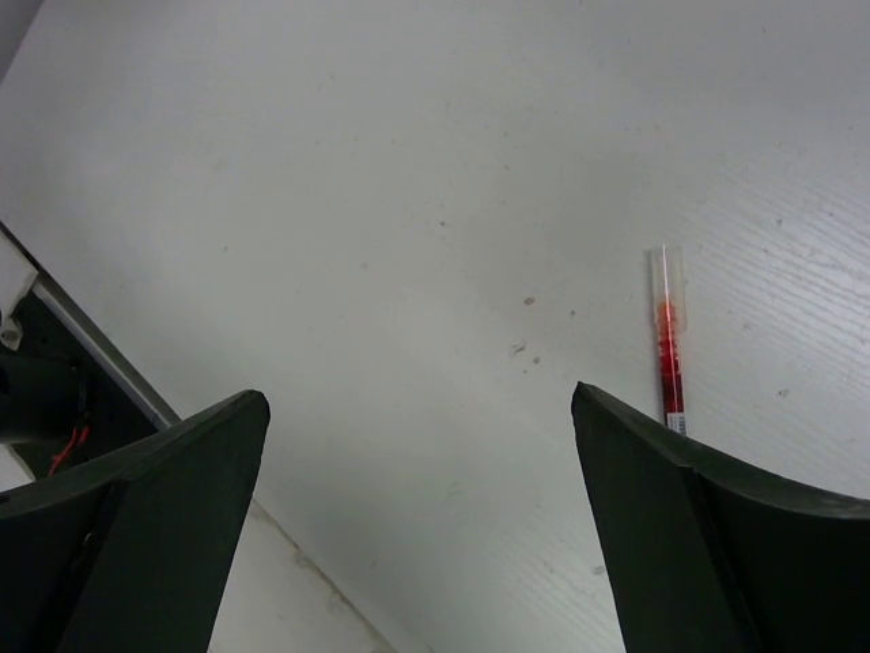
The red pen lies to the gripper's right.
